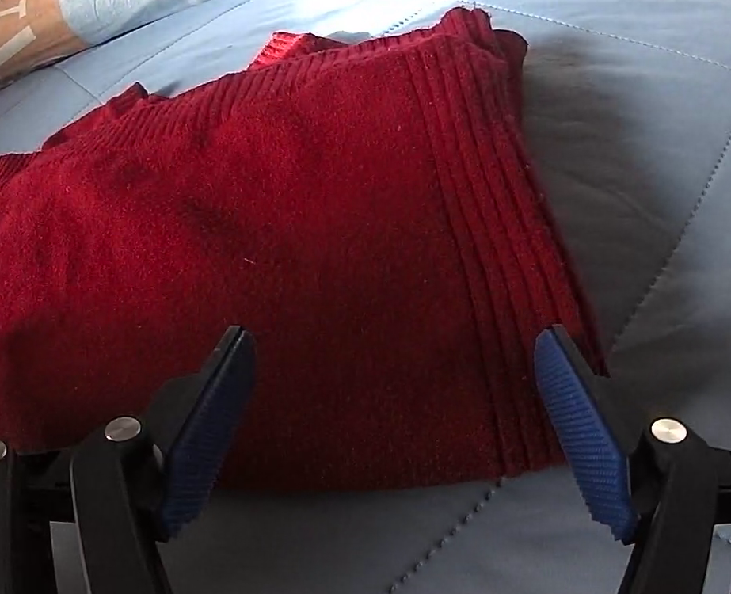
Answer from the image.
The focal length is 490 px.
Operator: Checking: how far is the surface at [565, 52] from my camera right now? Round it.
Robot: 26 centimetres.
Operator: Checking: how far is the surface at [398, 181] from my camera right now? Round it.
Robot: 19 centimetres.
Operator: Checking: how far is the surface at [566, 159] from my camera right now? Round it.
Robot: 21 centimetres.
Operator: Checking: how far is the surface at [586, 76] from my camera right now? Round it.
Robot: 24 centimetres.
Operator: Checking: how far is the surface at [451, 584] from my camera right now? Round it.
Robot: 13 centimetres.
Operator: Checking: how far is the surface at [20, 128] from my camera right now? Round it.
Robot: 47 centimetres.
